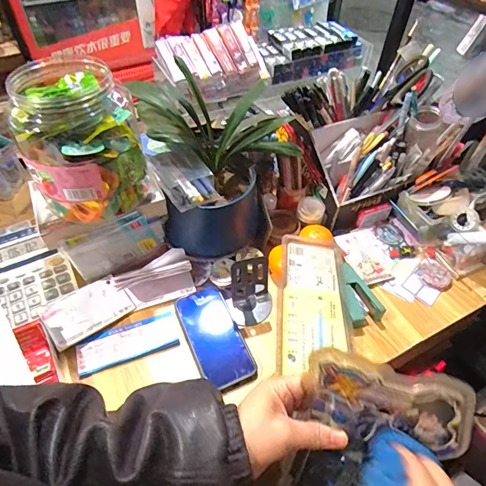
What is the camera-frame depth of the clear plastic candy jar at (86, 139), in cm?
51.7
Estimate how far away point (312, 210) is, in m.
0.70
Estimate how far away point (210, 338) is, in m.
0.58
